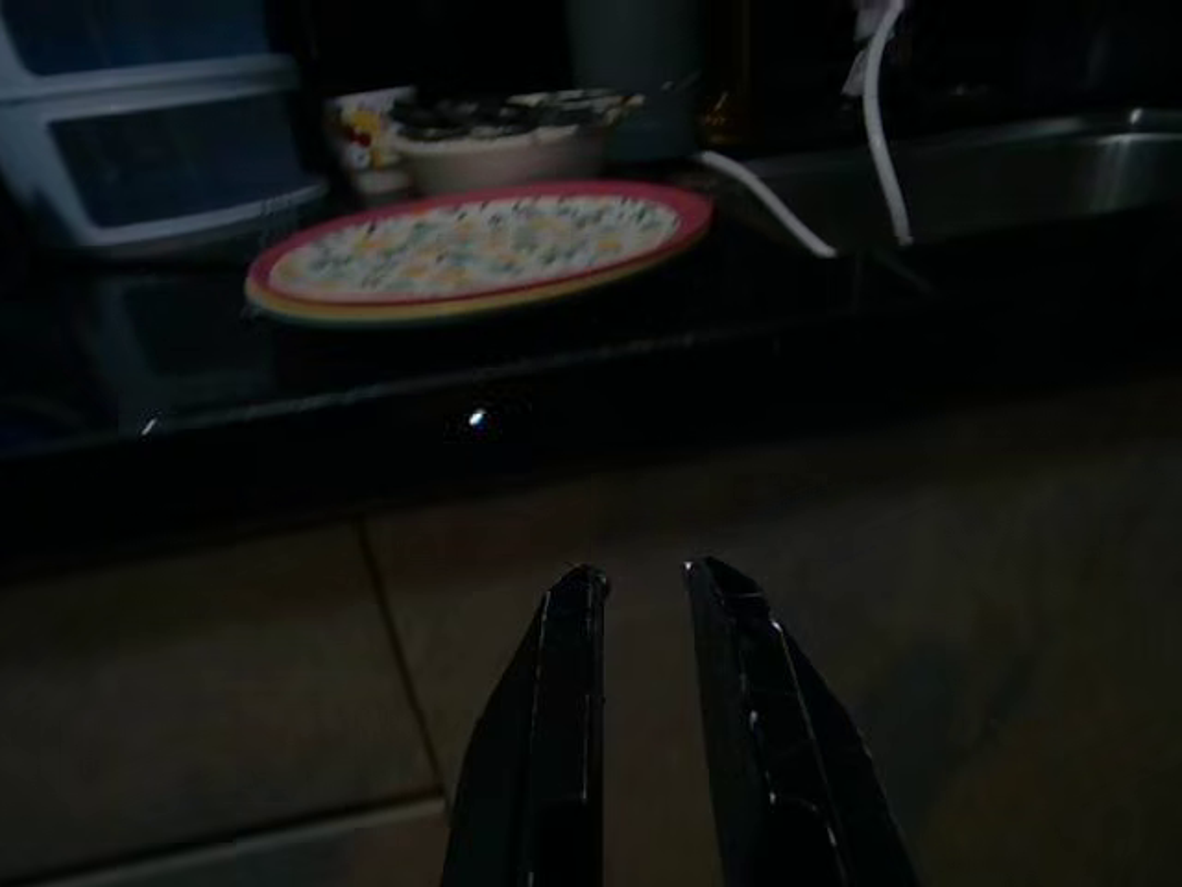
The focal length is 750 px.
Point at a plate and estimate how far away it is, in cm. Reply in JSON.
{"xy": [471, 243], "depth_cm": 37.4}
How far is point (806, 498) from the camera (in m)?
0.332
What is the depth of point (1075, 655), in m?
0.420
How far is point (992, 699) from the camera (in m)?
0.425
